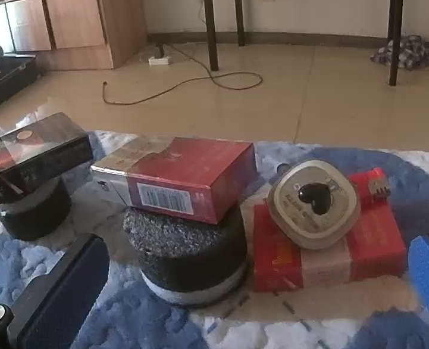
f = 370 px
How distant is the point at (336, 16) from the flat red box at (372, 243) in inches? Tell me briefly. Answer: My estimate is 71.8 in.
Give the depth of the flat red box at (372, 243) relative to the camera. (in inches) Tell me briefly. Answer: 7.6 in or so.
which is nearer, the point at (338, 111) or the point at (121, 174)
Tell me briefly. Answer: The point at (121, 174) is closer to the camera.
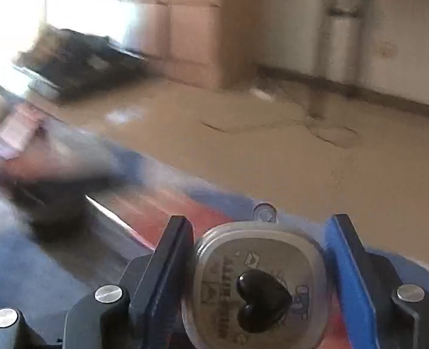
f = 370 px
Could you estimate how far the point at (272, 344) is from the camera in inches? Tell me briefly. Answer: 3.6 in.
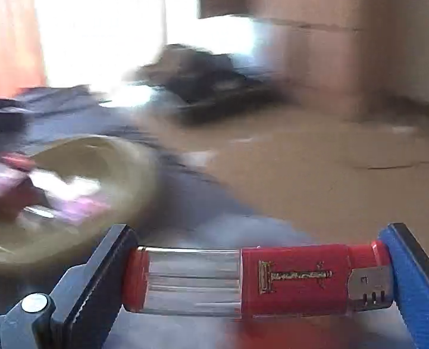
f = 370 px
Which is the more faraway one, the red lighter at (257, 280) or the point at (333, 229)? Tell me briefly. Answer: Probably the point at (333, 229).
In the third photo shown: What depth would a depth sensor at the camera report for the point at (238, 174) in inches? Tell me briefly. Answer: It's roughly 56.5 in from the lens.
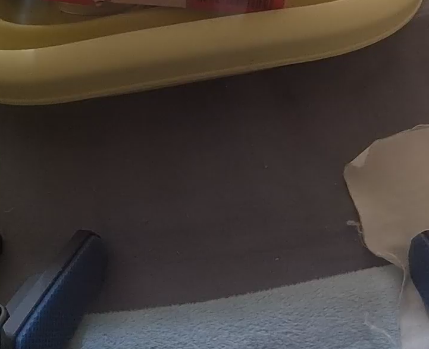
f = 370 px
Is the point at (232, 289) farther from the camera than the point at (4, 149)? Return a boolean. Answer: false
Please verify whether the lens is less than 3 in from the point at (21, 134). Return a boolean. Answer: false
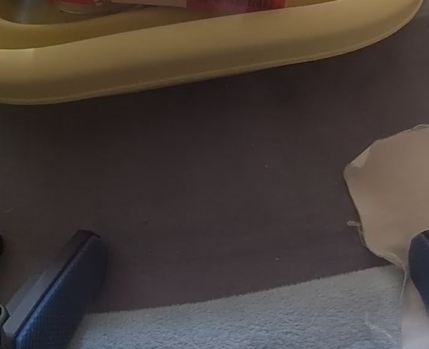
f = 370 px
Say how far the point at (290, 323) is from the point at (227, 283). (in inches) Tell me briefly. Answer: Around 0.7 in.
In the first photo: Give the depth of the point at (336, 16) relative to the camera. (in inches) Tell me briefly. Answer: I'd say 67.4 in.
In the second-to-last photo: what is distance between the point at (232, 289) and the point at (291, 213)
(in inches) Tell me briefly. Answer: Just about 1.1 in.
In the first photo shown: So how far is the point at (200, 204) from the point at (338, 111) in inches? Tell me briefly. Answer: About 48.1 in.
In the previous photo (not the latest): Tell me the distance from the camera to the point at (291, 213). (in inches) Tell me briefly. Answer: Somewhere near 3.9 in.
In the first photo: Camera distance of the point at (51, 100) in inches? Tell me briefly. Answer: It's roughly 63.8 in from the lens.
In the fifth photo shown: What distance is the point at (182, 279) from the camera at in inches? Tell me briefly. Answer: The depth is 3.6 in.
